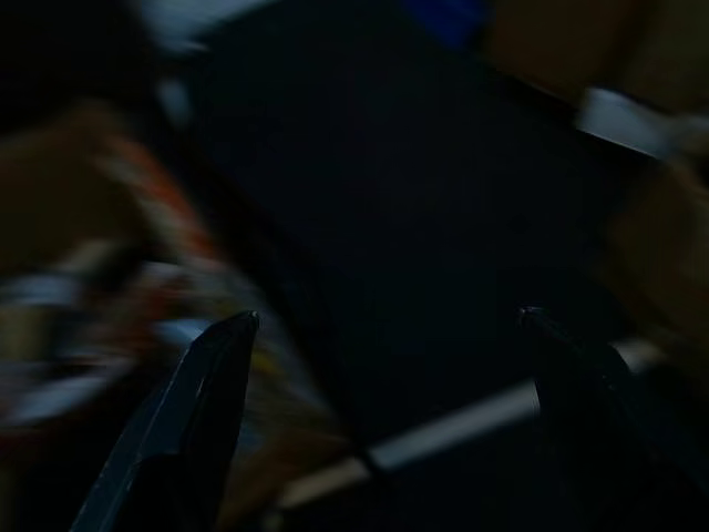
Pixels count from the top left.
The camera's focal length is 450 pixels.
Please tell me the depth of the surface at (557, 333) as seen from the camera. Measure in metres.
About 0.090 m.
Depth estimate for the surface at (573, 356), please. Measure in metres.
Looks like 0.084 m.
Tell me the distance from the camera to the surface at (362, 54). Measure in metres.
Looks like 0.903 m.
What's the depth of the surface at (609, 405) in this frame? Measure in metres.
About 0.073 m from the camera.
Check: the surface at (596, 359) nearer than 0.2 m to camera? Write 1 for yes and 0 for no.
1
